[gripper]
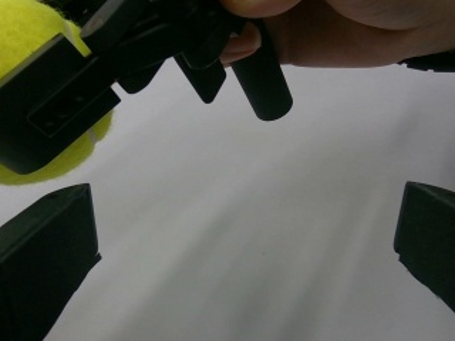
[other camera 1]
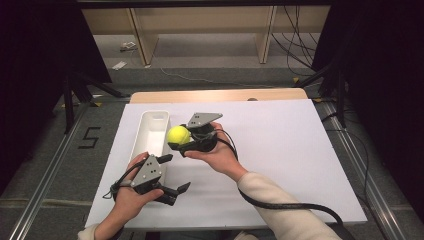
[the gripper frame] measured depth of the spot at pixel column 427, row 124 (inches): 13.1
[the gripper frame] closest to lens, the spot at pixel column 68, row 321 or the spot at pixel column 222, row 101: spot at pixel column 68, row 321
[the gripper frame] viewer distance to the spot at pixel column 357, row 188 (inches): 10.9
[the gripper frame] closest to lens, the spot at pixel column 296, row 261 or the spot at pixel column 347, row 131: spot at pixel column 296, row 261
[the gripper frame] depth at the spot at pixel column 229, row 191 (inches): 11.9
